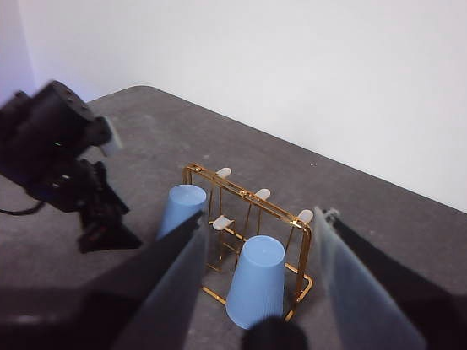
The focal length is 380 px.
jaw alignment to the blue cup at (256,291) (metres):
left by 0.016 and down by 0.276
fingertip approach distance the blue cup at (256,291) (metres):
0.271
